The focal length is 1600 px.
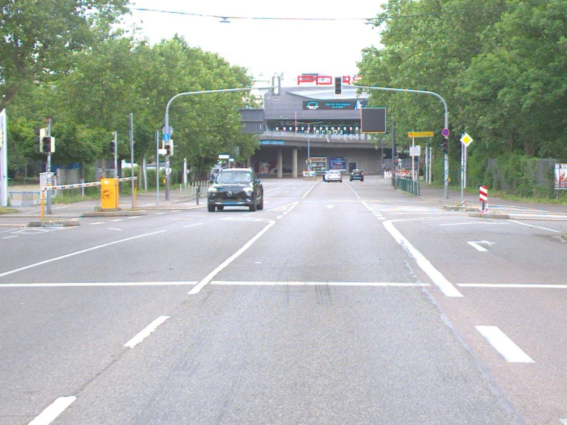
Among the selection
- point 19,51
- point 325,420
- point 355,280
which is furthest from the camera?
point 19,51

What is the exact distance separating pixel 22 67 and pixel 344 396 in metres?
52.5

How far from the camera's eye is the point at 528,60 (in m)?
79.3

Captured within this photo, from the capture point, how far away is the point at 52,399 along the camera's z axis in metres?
10.7

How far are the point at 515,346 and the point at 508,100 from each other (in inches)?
2483

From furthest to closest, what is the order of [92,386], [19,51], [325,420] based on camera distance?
[19,51] → [92,386] → [325,420]

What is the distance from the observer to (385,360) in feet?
42.5

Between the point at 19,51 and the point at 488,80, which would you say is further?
the point at 488,80

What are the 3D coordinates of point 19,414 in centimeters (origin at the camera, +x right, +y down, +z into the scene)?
(-163, 124, 999)

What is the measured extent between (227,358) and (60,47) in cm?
5103

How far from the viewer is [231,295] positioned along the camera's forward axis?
19815 mm

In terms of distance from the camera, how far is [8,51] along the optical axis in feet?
200

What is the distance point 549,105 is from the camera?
7792 centimetres

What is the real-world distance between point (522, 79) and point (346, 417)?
6568cm

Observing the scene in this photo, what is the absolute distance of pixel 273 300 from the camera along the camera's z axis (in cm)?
1902

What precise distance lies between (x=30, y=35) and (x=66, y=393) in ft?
158

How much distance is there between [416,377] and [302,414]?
207 cm

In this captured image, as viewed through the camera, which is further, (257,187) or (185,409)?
(257,187)

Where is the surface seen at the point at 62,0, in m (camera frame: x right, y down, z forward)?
(-7.91, -7.55, 57.78)

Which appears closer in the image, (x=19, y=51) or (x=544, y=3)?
(x=19, y=51)

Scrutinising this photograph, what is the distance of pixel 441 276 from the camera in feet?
76.2

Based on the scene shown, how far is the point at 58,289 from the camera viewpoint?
2061cm

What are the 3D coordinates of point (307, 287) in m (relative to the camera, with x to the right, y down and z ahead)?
(0.31, 0.96, 20.85)
